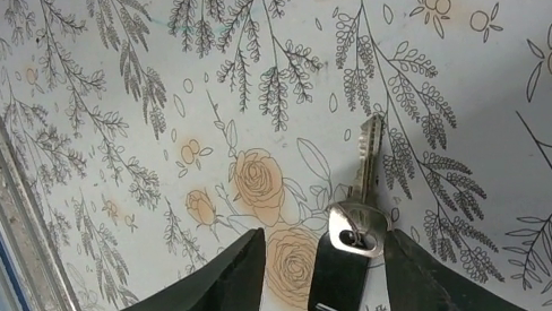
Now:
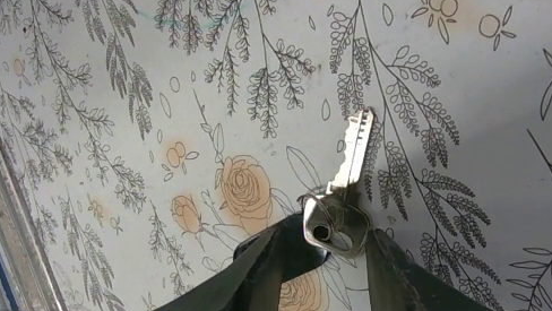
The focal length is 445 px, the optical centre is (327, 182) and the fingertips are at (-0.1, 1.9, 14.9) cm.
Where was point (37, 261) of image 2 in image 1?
[50, 264]
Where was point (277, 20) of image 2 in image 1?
[286, 23]
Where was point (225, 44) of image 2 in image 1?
[237, 46]
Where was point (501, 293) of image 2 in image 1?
[499, 260]
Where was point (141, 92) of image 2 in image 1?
[155, 94]
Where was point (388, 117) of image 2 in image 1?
[391, 106]
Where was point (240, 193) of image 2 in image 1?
[253, 185]
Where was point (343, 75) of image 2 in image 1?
[348, 70]
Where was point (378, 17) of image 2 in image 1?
[379, 17]
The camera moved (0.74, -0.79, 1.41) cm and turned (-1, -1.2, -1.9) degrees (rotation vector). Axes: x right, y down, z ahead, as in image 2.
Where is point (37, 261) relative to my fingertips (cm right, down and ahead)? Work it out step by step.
Same point in image 1: (50, 264)
Lens distortion: small
Corrected for the turn = (50, 264) rotated by (1, 1.2, 1.9) degrees = (61, 246)
Parallax in x = 61 - 37 = 24 px
Pixels from centre = 61 - 327 = -266 px
Depth = (focal length · move right - pixels from centre · move ahead) / parallax = (445 · 0.74 - (-266) · 1.41) / 24 = (329.3 - (-375.06)) / 24 = 704.36 / 24 = 29.3 cm
Right of the camera ≈ -19.4 cm
Down from the camera ≈ 5.3 cm
Offset = (right, down, depth) - fingertips = (-19.4, 5.3, 29.3) - (-0.1, 1.9, 14.9) = (-19.3, 3.4, 14.4) cm
Would the fingertips close on that exact spot? no
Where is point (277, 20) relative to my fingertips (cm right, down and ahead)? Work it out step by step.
Same point in image 1: (286, 23)
Lens distortion: small
Corrected for the turn = (286, 23) rotated by (1, 1.2, 1.9) degrees = (301, 13)
Parallax in x = 301 - 277 = 24 px
Pixels from centre = 301 - 327 = -26 px
Depth = (focal length · move right - pixels from centre · move ahead) / parallax = (445 · 0.74 - (-26) · 1.41) / 24 = (329.3 - (-36.66)) / 24 = 365.96 / 24 = 15.2 cm
Right of the camera = (x - centre x) · depth / focal length = (277 - 327) · 15.2 / 445 = -1.7 cm
Down from the camera = (y - centre y) · depth / focal length = (20 - 182) · 15.2 / 445 = -5.5 cm
Offset = (right, down, depth) - fingertips = (-1.7, -5.5, 15.2) - (-0.1, 1.9, 14.9) = (-1.6, -7.4, 0.3) cm
Would the fingertips close on that exact spot? no
